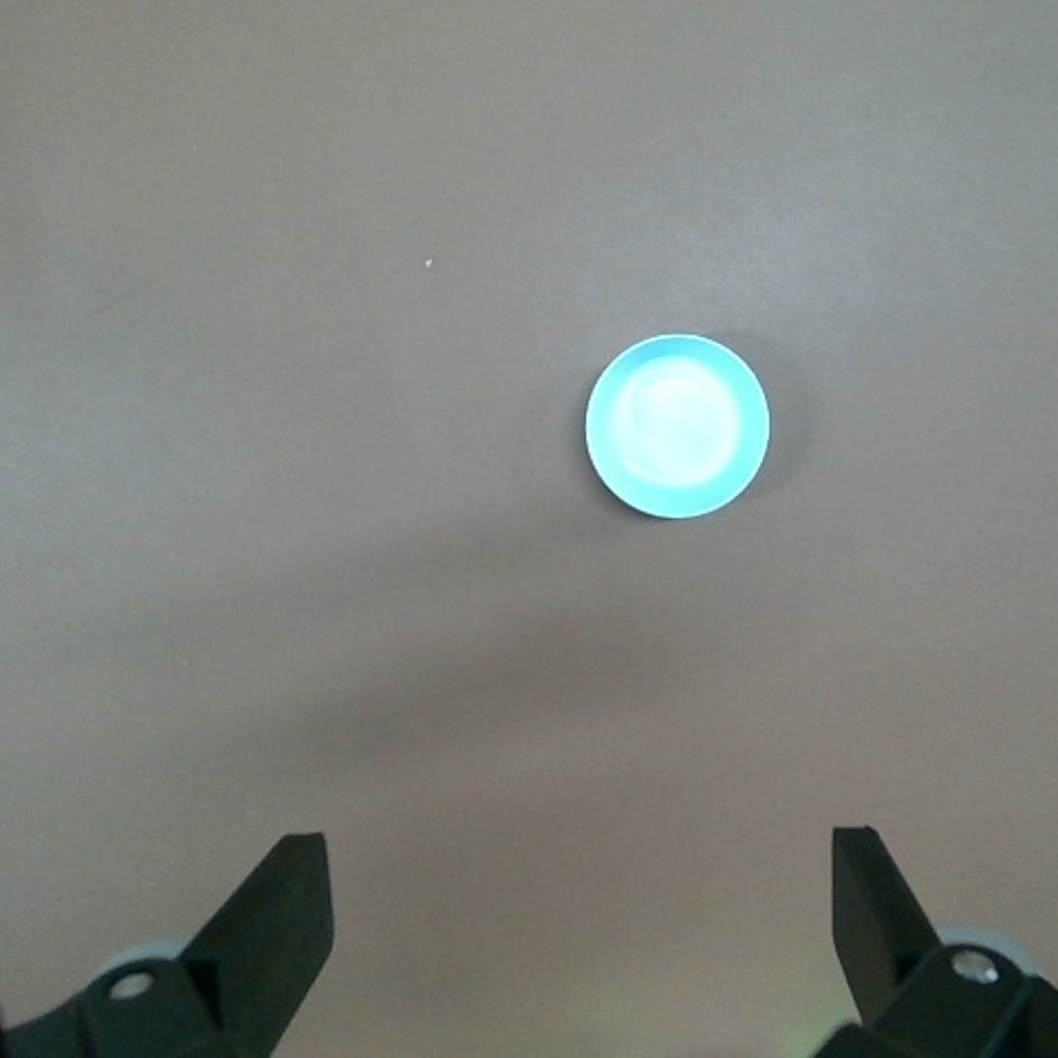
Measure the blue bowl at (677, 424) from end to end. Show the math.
Physical size ~ 12.6 cm
Opposite edges: (585, 427), (770, 427)
Size in the image = 770 - 585 = 185 px
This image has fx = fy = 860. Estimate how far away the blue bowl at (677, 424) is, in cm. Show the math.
Distance = focal length * physical size / size in the image = 860 * 12.6 / 185 = 58.6 cm
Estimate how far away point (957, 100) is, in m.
0.564
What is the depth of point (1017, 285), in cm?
58.5
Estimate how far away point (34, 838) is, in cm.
66.6
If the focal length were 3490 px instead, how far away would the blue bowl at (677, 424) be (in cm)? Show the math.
Distance = focal length * physical size / size in the image = 3490 * 12.6 / 185 = 237.7 cm
